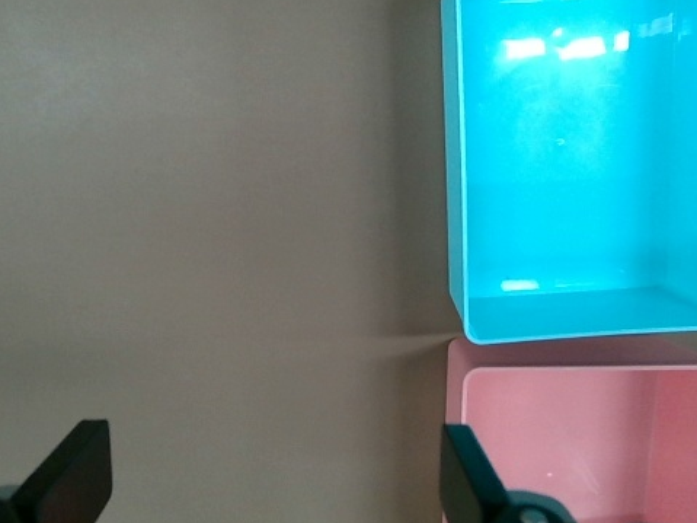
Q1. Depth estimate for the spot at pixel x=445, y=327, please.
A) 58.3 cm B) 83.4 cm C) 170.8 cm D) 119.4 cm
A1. A) 58.3 cm

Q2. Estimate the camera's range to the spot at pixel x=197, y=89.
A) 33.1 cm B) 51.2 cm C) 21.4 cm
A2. B) 51.2 cm

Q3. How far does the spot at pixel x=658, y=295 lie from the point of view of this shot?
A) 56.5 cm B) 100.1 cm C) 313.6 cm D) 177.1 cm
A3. A) 56.5 cm

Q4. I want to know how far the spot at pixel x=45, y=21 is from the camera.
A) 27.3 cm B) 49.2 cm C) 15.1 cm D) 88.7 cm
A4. B) 49.2 cm

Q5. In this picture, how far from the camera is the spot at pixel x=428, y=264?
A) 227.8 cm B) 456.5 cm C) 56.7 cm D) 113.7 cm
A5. C) 56.7 cm

